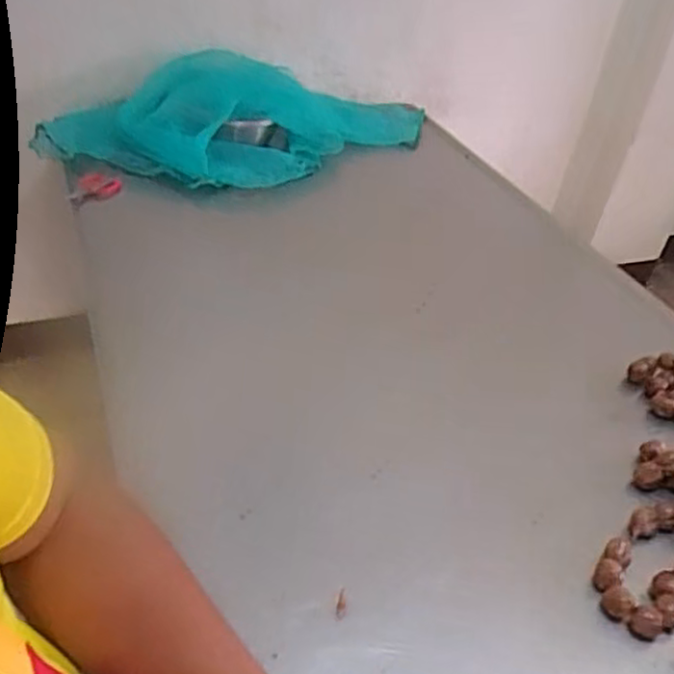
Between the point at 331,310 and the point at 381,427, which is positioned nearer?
the point at 381,427

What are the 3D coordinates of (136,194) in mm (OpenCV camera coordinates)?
(-459, -327, 1549)

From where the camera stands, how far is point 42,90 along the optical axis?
5.058 ft

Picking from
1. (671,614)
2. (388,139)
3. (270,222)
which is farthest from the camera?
(388,139)

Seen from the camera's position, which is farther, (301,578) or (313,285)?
(313,285)

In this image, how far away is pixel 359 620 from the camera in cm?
77.3

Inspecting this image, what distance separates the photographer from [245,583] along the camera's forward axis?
82.4cm

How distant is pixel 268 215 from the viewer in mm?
1549

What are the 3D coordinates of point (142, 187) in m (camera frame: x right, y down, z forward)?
(-0.441, -0.340, 1.541)

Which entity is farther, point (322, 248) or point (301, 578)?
point (322, 248)

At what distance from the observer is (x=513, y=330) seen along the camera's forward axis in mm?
1822

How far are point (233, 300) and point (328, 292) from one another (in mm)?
226

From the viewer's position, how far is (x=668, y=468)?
971 millimetres

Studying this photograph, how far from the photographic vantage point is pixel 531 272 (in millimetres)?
1738

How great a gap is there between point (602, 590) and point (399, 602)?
252 mm

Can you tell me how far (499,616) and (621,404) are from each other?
501 mm

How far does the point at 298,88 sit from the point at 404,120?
369mm

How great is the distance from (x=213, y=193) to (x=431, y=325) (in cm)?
83.2

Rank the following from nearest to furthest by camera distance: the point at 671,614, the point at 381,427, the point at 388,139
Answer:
1. the point at 671,614
2. the point at 381,427
3. the point at 388,139

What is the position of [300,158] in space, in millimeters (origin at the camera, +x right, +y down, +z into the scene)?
(-87, -432, 1638)

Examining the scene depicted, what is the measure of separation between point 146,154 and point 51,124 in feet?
0.729

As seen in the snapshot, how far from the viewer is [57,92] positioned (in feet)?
5.106

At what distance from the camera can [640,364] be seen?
46.01 inches
